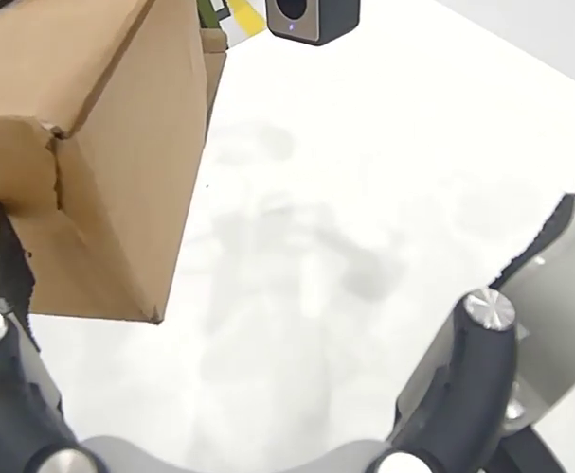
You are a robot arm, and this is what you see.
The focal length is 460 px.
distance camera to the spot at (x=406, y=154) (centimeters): 41.2
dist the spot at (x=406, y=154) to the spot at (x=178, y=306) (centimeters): 24.5
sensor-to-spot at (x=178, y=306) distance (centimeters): 39.8
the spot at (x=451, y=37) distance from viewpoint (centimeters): 47.4
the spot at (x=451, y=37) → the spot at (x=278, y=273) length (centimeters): 32.2
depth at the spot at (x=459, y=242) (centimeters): 35.5
